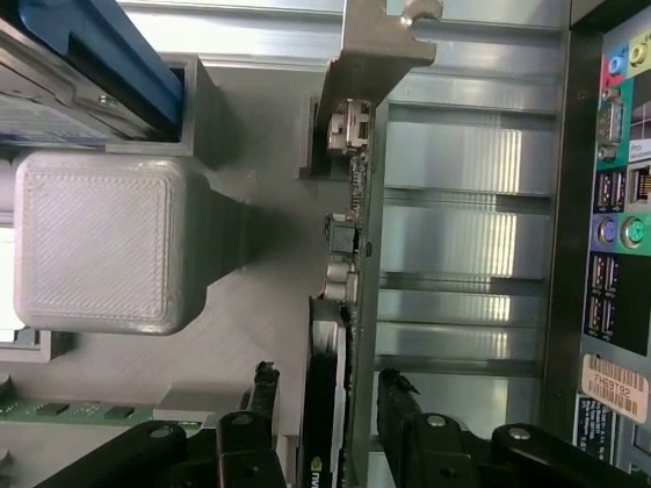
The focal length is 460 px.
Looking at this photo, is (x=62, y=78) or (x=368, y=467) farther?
(x=368, y=467)

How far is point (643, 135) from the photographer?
178 millimetres

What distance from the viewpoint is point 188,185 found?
7.2 cm

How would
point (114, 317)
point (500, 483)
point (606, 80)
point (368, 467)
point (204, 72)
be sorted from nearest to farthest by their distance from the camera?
1. point (114, 317)
2. point (500, 483)
3. point (204, 72)
4. point (606, 80)
5. point (368, 467)

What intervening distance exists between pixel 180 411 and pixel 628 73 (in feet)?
0.753

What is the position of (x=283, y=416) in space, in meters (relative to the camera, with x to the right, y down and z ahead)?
(-0.020, 0.081, 0.213)

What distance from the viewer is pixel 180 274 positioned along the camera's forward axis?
0.071 meters

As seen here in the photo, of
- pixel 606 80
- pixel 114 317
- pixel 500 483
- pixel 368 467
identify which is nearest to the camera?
pixel 114 317

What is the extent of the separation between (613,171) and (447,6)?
0.106 meters

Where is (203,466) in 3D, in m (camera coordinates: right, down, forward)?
(-0.025, 0.045, 0.091)

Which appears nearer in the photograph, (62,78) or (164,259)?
(164,259)

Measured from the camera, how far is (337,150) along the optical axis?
0.156m

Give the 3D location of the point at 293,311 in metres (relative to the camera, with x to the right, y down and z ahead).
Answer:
(-0.015, 0.031, 0.212)

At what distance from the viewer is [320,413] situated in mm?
138

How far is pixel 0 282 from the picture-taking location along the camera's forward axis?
0.621 ft

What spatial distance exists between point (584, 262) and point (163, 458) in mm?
192

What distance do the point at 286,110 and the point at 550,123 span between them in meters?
0.127

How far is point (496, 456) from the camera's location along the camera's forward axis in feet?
0.320

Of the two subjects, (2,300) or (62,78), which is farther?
(2,300)

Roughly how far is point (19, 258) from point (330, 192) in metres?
0.153

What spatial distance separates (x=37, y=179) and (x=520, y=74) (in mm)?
216

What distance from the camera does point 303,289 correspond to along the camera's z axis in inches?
8.34

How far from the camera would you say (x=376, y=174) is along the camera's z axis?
0.213 m
